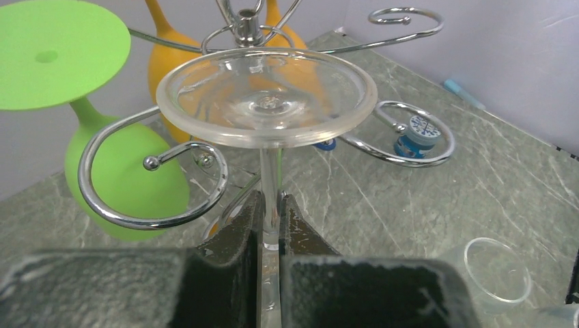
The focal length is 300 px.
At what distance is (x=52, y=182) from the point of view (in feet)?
1.528

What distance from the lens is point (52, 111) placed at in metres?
0.426

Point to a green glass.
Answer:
(115, 164)

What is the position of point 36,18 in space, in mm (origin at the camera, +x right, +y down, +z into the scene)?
(-124, -72, 143)

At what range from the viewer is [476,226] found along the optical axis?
490 millimetres

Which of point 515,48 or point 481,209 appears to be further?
point 515,48

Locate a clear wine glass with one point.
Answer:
(266, 96)

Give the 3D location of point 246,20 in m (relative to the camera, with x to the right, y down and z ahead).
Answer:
(-0.023, -0.081, 0.163)

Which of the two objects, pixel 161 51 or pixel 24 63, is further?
pixel 161 51

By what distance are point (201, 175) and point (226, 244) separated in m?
0.436

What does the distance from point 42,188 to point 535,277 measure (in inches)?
30.54

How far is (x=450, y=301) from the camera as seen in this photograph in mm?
31

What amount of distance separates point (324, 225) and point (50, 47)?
0.398 meters

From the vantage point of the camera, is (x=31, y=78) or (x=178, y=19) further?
(x=178, y=19)

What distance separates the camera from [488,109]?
729mm

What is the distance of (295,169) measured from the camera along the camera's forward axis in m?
0.528

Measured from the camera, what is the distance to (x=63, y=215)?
43.3cm

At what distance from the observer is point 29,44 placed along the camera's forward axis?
0.136 m

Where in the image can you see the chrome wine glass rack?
(151, 223)

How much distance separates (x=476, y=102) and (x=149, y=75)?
2.402ft
